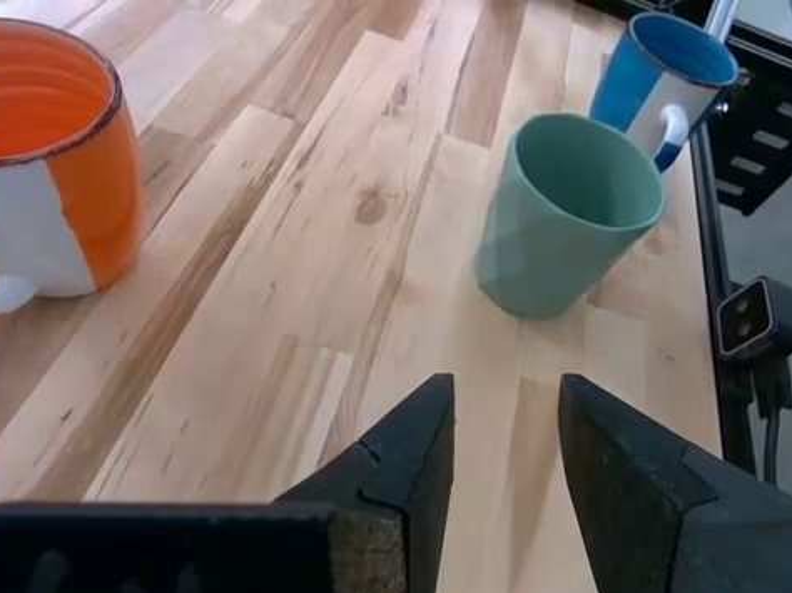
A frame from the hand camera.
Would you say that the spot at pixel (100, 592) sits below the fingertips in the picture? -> yes
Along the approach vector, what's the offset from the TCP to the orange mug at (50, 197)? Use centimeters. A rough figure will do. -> roughly 11 centimeters
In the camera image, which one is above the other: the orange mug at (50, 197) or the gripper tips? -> the orange mug at (50, 197)
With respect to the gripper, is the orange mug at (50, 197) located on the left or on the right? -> left
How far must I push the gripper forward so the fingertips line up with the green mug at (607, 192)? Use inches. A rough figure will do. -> roughly 9 inches
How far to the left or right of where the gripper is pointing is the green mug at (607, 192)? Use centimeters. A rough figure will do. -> 7 centimeters to the right
